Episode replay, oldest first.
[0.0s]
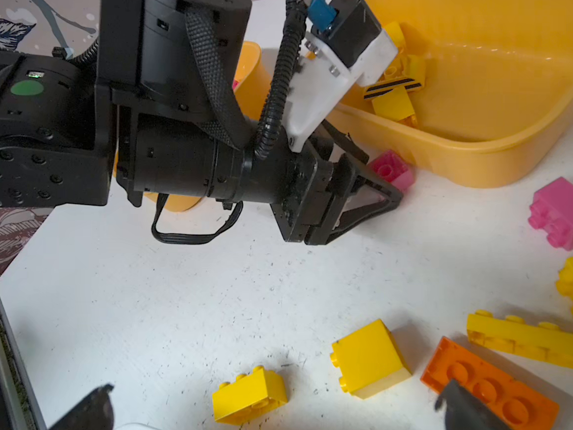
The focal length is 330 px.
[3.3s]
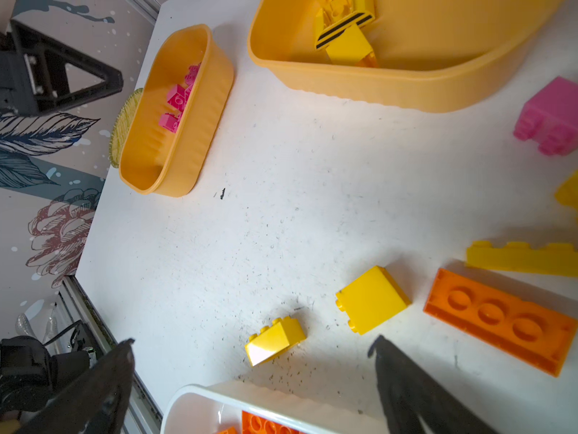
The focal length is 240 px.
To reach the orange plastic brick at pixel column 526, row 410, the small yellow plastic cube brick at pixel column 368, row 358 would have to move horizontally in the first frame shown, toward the right.
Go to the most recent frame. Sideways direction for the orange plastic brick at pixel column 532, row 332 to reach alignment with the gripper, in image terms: left.
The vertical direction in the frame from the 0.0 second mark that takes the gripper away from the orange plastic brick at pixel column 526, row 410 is up.
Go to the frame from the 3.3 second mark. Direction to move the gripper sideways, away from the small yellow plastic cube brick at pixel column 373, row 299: left.
